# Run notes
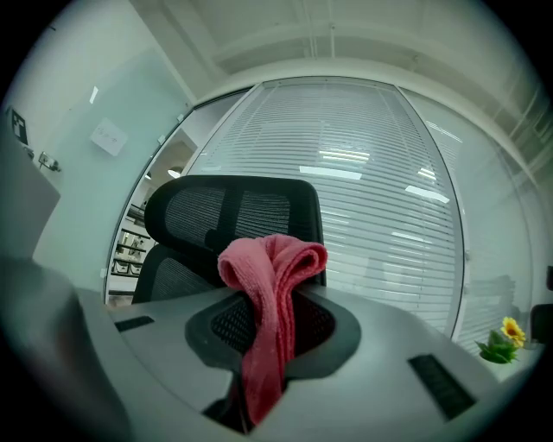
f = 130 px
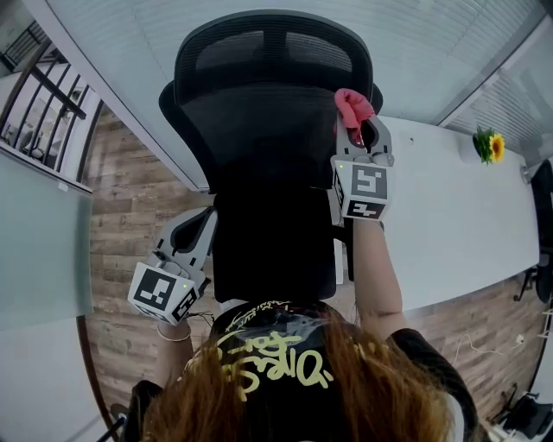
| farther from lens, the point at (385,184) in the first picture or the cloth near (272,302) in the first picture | point at (385,184) in the first picture |
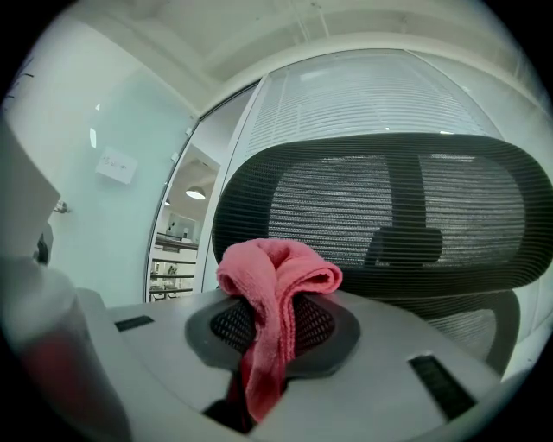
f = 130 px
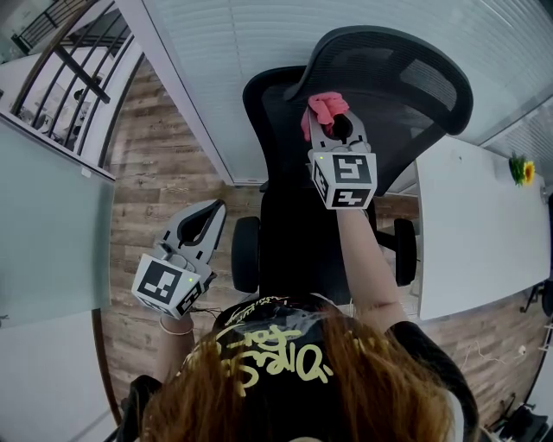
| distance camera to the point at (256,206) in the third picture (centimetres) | 10.9 |
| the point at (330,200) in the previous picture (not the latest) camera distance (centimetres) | 11.1 |
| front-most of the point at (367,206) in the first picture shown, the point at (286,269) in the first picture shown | point at (286,269) in the first picture shown |
